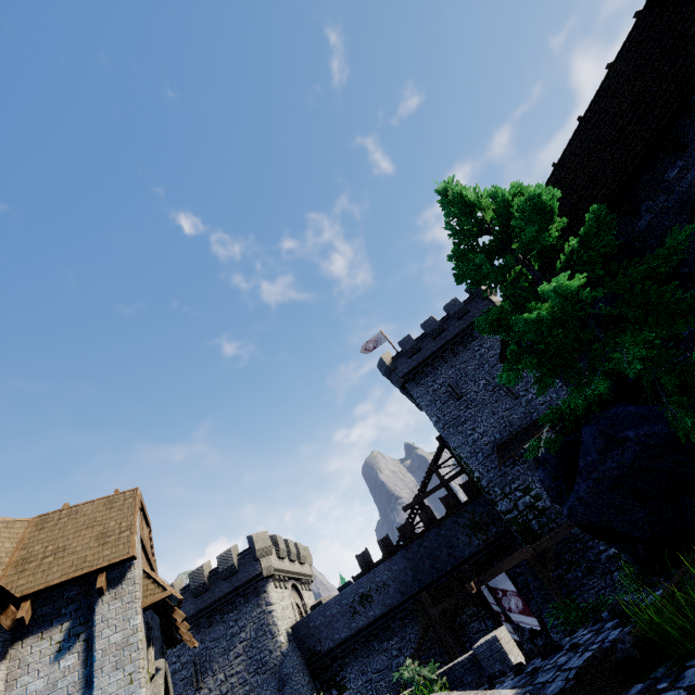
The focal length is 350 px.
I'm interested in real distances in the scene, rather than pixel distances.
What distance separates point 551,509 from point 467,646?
10264 mm

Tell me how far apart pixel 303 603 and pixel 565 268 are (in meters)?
34.9

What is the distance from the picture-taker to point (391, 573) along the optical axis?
25188 millimetres

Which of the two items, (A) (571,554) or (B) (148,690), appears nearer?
(B) (148,690)

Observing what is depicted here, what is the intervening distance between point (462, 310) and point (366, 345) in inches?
390

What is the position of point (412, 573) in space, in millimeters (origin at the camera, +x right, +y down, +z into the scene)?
(4590, 16085, 24688)

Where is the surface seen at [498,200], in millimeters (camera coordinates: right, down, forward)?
(3518, -3417, 8070)

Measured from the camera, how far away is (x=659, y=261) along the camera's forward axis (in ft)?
22.0

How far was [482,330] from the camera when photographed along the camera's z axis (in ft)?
27.5

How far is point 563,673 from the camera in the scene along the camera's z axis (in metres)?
4.44

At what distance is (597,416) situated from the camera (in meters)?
6.63

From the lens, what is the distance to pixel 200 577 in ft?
89.6

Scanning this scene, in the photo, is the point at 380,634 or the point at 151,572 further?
the point at 380,634

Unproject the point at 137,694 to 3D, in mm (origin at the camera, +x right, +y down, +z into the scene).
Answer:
(-4793, 7913, 7926)

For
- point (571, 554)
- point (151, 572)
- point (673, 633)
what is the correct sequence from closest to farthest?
point (673, 633)
point (151, 572)
point (571, 554)

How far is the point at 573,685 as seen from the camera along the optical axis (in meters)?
3.96

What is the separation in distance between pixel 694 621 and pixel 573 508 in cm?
337

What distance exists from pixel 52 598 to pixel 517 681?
10.9 m

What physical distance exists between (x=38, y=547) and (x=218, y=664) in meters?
22.1

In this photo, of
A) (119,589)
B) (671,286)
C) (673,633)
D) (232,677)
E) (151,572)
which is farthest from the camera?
(232,677)

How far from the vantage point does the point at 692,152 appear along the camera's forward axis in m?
7.46

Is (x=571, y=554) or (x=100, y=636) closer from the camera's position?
(x=100, y=636)

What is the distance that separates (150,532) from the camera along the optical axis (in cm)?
1445
